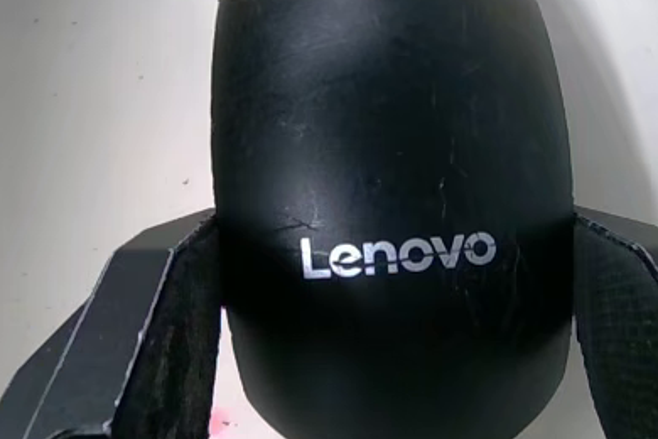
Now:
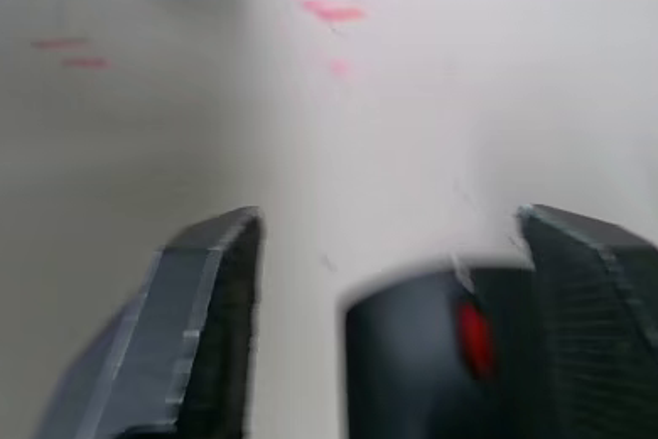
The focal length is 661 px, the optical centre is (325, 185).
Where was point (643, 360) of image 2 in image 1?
on the gripper
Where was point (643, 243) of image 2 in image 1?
on the gripper
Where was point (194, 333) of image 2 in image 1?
on the gripper
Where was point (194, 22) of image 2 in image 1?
out of view
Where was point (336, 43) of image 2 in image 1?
out of view
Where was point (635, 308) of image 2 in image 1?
on the gripper
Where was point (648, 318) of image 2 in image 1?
on the gripper
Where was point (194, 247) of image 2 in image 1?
on the gripper
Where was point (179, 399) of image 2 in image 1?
on the gripper
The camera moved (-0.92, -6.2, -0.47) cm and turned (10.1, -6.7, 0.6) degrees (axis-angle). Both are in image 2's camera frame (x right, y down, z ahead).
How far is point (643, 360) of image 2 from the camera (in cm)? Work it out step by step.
Match in image 1: it moves with the camera, so can't triangulate
Depth by eye: about 6.3 cm
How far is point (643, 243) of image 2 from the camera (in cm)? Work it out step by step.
Match in image 1: it moves with the camera, so can't triangulate
Depth by eye: about 7.5 cm
